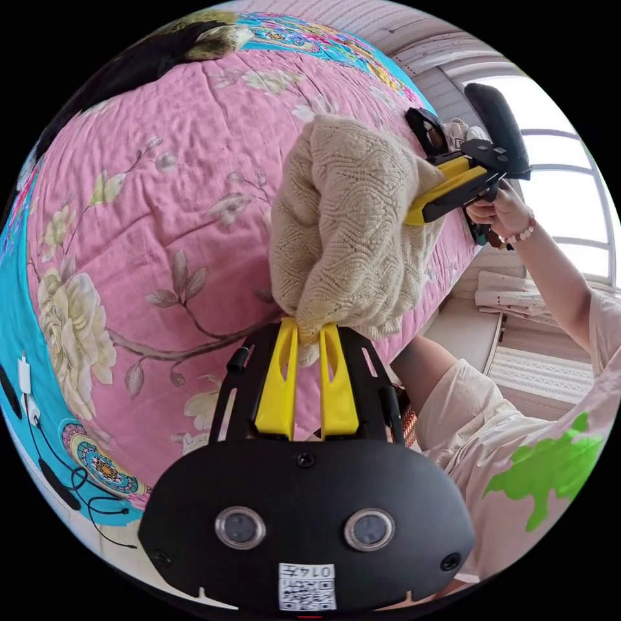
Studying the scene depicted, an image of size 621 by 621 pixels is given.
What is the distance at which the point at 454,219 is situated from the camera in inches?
20.47

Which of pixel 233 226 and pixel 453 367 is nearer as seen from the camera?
pixel 233 226

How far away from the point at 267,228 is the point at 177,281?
12.4 cm

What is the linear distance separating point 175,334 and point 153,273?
7.3 centimetres

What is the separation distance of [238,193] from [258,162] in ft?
0.196

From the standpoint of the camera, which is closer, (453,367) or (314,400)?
(314,400)

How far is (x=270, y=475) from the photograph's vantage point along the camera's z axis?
0.041 meters

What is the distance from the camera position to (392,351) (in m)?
0.373

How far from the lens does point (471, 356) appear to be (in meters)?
1.083

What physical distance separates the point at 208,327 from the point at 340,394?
6.64 inches

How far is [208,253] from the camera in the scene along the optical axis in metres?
0.179

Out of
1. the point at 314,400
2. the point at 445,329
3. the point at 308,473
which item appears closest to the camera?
the point at 308,473

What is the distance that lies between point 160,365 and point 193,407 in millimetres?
63

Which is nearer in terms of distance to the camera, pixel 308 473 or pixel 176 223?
pixel 308 473

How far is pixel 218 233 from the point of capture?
0.598 feet

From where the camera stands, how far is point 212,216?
0.176 metres

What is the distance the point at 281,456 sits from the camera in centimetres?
4.6

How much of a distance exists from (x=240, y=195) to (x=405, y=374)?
0.597m

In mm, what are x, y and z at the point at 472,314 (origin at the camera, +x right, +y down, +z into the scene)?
(1689, -26, 1465)

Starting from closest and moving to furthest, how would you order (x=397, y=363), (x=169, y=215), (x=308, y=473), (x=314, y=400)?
(x=308, y=473) < (x=169, y=215) < (x=314, y=400) < (x=397, y=363)

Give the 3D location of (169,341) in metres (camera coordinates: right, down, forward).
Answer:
(-0.155, 0.028, 0.161)

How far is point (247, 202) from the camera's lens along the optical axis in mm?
192

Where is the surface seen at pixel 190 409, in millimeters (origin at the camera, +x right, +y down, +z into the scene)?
(-145, 110, 171)
